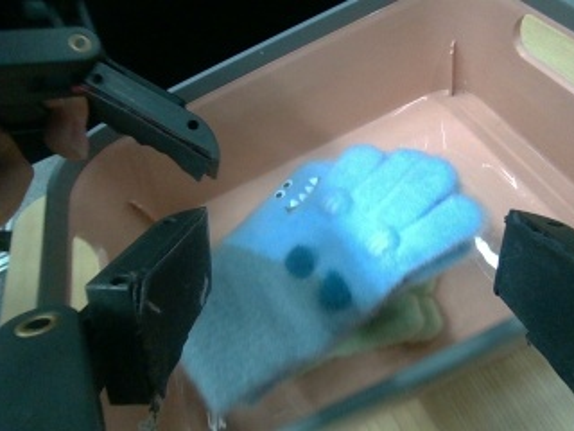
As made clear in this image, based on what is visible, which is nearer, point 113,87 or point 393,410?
point 113,87

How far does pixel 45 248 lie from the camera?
7.51 inches

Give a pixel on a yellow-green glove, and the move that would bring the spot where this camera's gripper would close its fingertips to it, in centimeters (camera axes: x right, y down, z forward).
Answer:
(406, 318), offset (3.9, 4.0, 6.8)

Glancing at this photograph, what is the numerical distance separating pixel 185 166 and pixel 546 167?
203 millimetres

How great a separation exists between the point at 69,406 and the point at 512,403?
18.0 cm

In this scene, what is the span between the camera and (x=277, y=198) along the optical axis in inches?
7.24

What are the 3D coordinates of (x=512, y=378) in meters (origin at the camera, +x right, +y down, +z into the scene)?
(0.102, 0.074, 0.168)

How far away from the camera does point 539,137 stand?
214 mm

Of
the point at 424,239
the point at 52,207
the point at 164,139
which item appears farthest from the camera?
the point at 52,207

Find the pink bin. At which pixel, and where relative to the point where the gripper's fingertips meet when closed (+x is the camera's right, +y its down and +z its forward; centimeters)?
(494, 117), offset (11.8, -7.2, 13.3)

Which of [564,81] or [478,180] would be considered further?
[478,180]

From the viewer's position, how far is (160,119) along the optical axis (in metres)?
0.108

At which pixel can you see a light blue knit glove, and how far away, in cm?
[357, 223], 15.7 cm

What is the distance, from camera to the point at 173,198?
0.275 m

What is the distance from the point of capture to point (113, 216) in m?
0.244

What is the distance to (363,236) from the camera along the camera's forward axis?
0.153 metres

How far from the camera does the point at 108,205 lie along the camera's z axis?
0.242m

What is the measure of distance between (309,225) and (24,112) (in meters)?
0.106

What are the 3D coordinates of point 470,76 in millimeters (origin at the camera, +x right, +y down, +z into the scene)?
(122, -92, 250)

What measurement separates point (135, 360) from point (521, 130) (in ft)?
0.801
